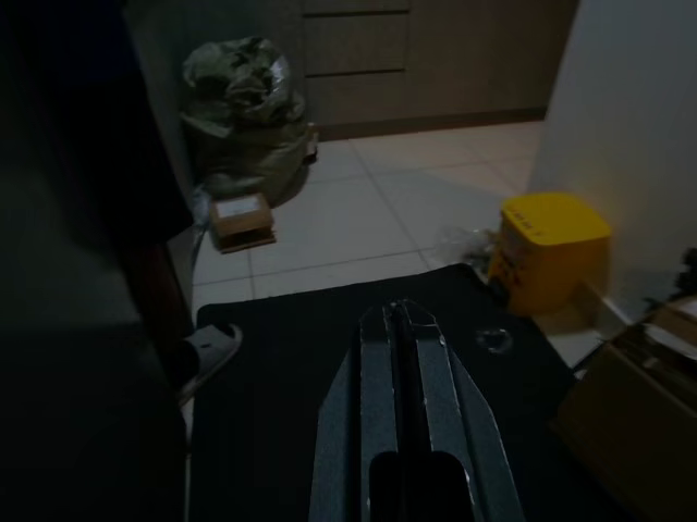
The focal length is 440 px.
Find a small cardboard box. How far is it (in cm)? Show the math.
Position in the image: (241, 220)
Endpoints: (212, 228), (272, 217)
Apparent size = √((272 − 212)² + (228 − 217)²) = 61 px
True size ≈ 20.2 cm
Distance = focal length × true size / apparent size = 440 × 20.2 / 61 = 145.7 cm
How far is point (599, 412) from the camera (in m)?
0.848
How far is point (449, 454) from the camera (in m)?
0.067
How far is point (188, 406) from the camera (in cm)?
104.4
